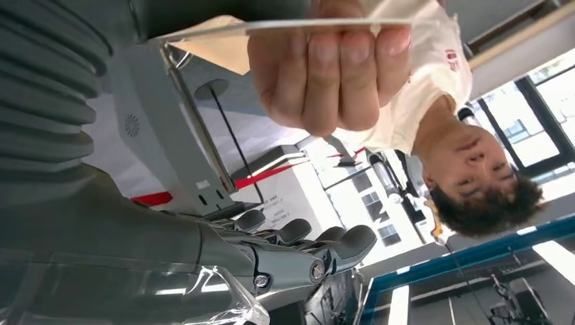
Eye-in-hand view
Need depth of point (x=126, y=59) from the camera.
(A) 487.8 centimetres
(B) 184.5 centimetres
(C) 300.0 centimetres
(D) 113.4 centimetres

(D)

